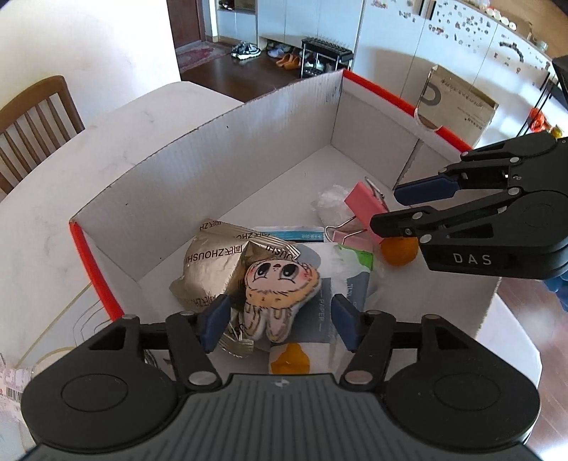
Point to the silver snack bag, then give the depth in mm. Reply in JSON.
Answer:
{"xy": [217, 262], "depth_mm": 172}

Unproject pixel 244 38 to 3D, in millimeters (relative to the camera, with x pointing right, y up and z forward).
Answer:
(-379, 1880, 2031)

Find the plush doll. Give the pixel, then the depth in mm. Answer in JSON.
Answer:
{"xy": [280, 294], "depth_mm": 144}

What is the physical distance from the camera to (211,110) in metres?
0.352

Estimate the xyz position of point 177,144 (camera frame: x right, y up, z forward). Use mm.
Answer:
(-72, 58, 161)

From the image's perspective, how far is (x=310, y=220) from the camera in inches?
9.84

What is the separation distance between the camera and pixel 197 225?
8.90 inches

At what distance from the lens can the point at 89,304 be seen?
7.94 inches

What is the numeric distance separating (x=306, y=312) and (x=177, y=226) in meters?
0.127

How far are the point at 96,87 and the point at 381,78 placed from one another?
5.538 feet

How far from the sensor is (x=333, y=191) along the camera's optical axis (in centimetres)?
24.4

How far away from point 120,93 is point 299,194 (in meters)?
0.993

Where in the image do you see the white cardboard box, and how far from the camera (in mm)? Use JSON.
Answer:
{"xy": [213, 170], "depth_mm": 201}

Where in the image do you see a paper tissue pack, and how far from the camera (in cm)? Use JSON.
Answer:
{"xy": [341, 284], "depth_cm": 16.1}

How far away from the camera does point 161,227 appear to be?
193 millimetres

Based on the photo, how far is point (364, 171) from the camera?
0.283m

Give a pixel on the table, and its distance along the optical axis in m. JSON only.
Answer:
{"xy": [117, 142], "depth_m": 0.316}

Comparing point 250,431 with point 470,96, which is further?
point 470,96

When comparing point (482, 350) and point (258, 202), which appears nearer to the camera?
point (482, 350)

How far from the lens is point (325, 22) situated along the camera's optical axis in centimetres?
144.8

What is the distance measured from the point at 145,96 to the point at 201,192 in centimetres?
32.3
